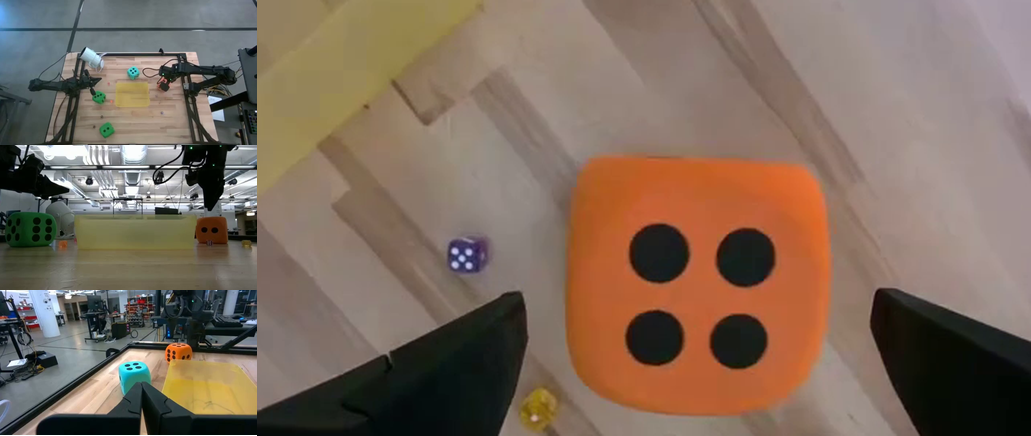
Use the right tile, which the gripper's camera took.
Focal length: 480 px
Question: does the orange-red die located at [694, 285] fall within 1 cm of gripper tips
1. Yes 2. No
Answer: 2

